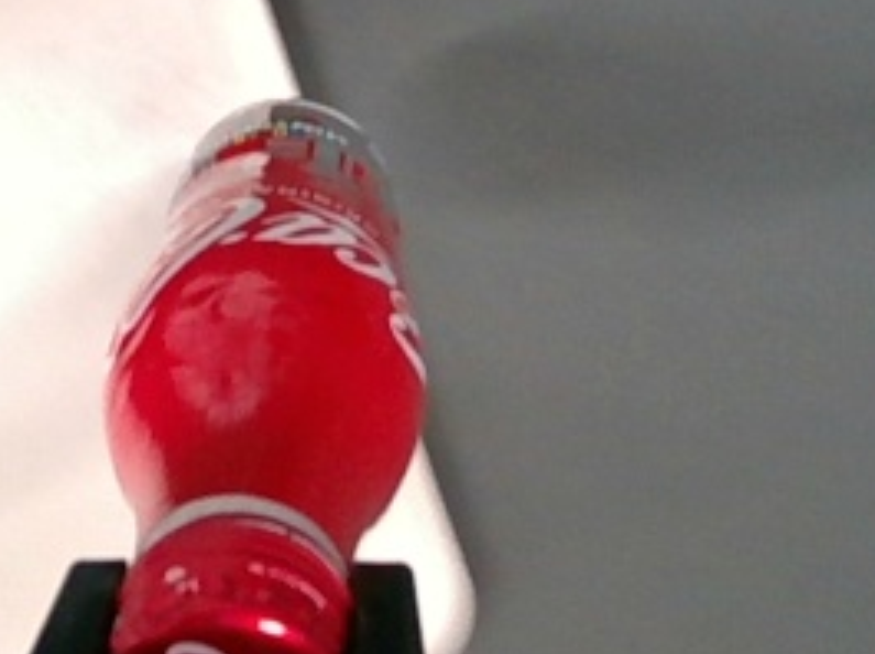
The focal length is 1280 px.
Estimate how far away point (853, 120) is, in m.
0.379
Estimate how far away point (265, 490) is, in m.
0.157
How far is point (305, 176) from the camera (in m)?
0.235
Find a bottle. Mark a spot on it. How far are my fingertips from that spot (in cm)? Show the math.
Where the fingertips would meet: pixel (222, 637), depth ≈ 15.5 cm
Bottle: pixel (269, 364), depth ≈ 17.6 cm
Forward = object depth - fingertip depth = 17.6 - 15.5 = 2.1 cm
Right of the fingertips ≈ 0.5 cm
Down from the fingertips ≈ -3.1 cm
Total distance = sqrt(forward^2 + right^2 + down^2) = sqrt(2.1^2 + 0.5^2 + (-3.1)^2) = 3.8 cm
